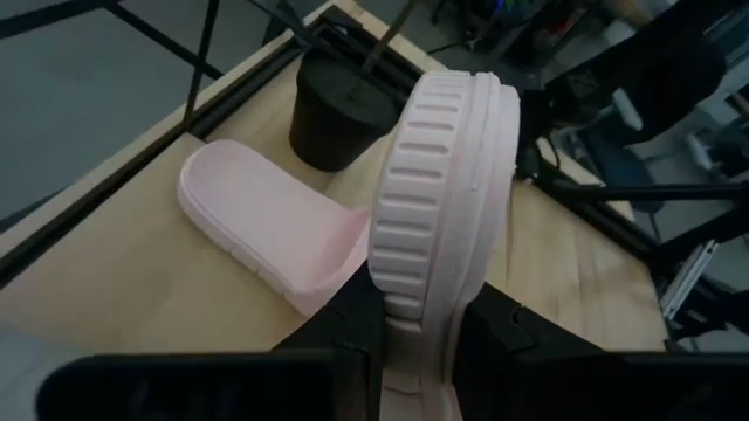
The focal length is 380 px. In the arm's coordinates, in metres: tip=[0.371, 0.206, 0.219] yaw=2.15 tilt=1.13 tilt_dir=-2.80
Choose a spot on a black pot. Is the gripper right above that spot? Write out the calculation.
Black pot: pixel (348, 116)
Going straight down, the gripper lands at: (411, 280)
Gap right in the image: about 0.017 m, after correcting for the viewing angle (in raw pixels, the point is left of the landing spot)
Gap up in the image: about 0.260 m
Image right, in the arm's axes = (cos(yaw), sin(yaw)) = (cos(2.15), sin(2.15)) = (-0.547, 0.837)
Image up, in the arm's axes = (-sin(yaw), cos(yaw)) = (-0.837, -0.547)
Move = gap right * image right + gap up * image up = 0.017 * (-0.547, 0.837) + 0.260 * (-0.837, -0.547) = (-0.227, -0.128) m
Goal = tip + move = (0.371, 0.206) + (-0.227, -0.128) = (0.144, 0.078) m
Length of the move = sqrt((-0.227)^2 + (-0.128)^2) = 0.261 m
Lined up (within 0.02 m)? 0.261 >= 0.02, so no
